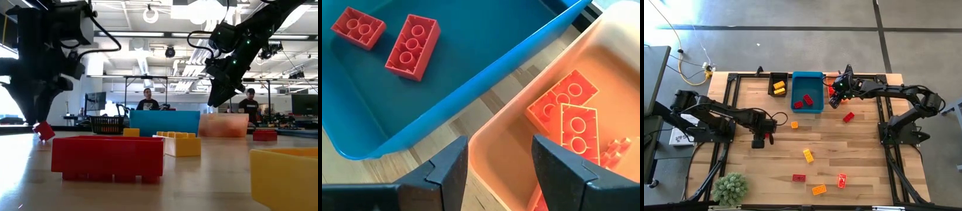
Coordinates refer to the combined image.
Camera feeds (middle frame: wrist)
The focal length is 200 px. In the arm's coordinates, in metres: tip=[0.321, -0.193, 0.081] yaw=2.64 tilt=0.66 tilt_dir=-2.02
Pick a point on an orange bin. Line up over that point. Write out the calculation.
Orange bin: pixel (625, 73)
Where the gripper would land: (497, 155)
Offset right in the image ~ 0.138 m
Offset up in the image ~ 0.085 m
Image right, in the arm's axes = (cos(yaw), sin(yaw)) = (cos(2.64), sin(2.64)) = (-0.877, 0.481)
Image up, in the arm's axes = (-sin(yaw), cos(yaw)) = (-0.481, -0.877)
Move = offset right * image right + offset up * image up = 0.138 * (-0.877, 0.481) + 0.085 * (-0.481, -0.877) = (-0.162, -0.008) m
Goal = tip + move = (0.321, -0.193) + (-0.162, -0.008) = (0.159, -0.201) m
Length of the move = sqrt((-0.162)**2 + (-0.008)**2) = 0.162 m
Lined up before the move (within 0.02 m)? 0.162 >= 0.02, so no
